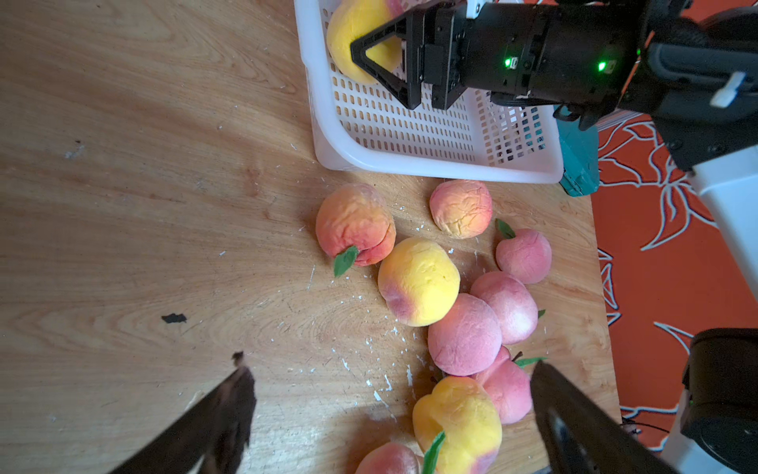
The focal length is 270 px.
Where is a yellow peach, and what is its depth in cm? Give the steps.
Position in the image: (419, 279)
Opposite edges: (386, 302), (450, 261)
Span in pixels = √((450 - 386)² + (302 - 261)²) = 76 px
Physical span ≈ 7.0 cm
Distance = focal length · physical span / span in pixels = 270 · 7.0 / 76 = 24.9 cm
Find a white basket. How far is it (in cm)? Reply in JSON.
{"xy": [483, 140], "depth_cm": 42.2}
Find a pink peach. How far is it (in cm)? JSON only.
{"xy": [496, 287], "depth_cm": 31.2}
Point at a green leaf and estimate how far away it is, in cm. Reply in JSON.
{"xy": [346, 259], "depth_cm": 22.8}
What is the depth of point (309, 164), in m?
0.26
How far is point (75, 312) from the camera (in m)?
0.16
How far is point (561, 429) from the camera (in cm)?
7.6
